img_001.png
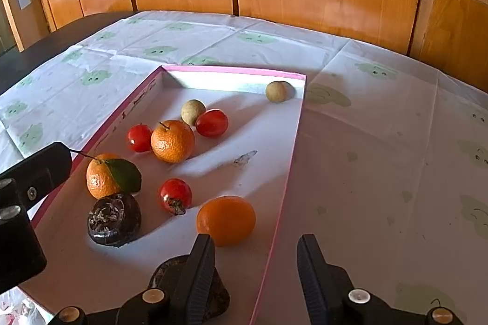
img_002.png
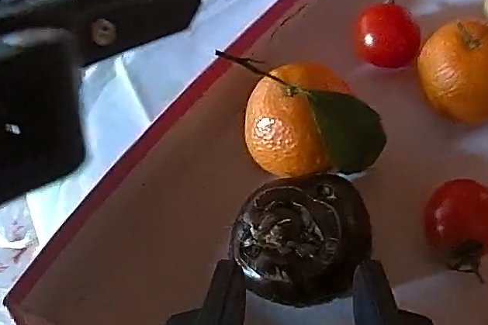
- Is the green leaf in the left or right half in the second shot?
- right
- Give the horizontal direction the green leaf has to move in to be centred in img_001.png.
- right
